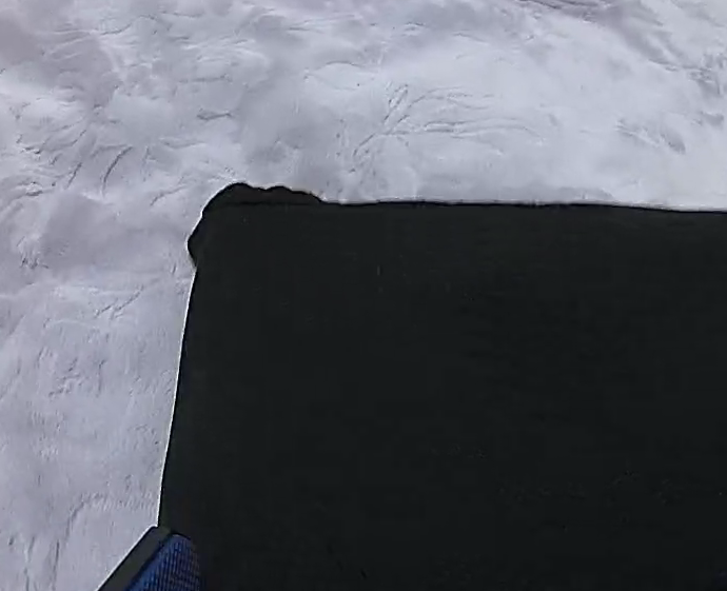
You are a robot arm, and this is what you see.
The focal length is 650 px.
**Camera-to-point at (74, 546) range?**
15.7 cm

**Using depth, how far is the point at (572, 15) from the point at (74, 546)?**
37.9 cm

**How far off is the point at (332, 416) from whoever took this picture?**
14.5 cm

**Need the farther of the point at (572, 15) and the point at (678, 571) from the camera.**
The point at (572, 15)

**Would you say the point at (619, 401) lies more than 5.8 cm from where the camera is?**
Yep

